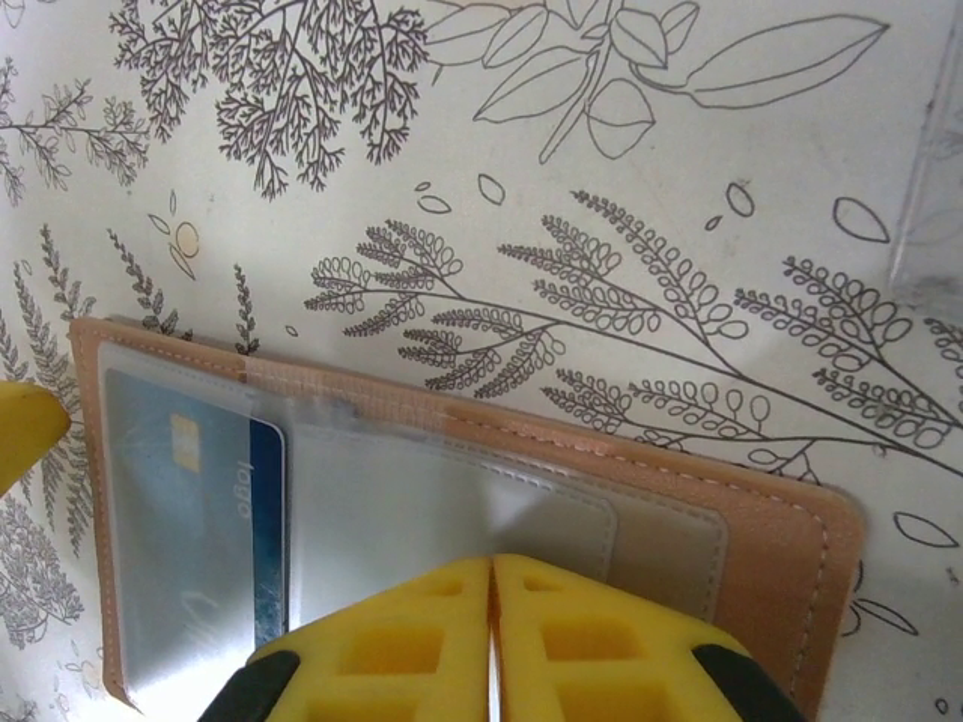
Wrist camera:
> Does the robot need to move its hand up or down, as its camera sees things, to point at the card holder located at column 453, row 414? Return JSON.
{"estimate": "up"}
